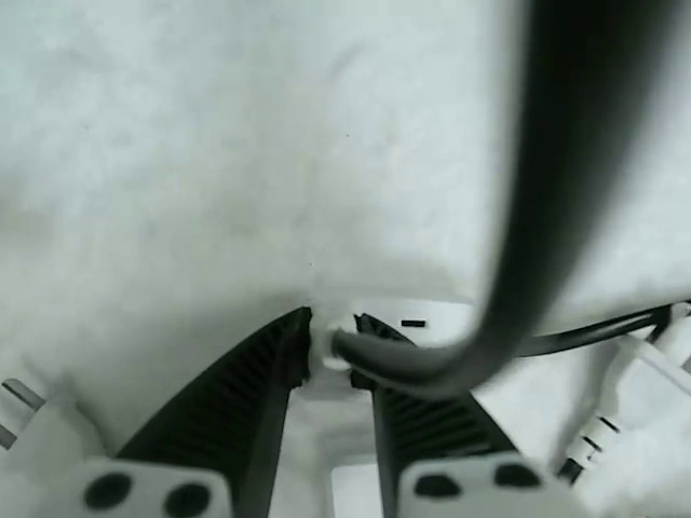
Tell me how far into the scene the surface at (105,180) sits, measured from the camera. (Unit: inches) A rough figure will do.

6 in.

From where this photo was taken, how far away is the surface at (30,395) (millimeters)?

144 mm.

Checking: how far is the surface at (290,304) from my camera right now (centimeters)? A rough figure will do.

15 cm.

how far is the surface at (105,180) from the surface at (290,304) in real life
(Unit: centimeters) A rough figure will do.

7 cm.

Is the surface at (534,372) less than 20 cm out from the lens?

Yes.

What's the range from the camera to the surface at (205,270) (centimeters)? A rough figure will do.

15 cm.

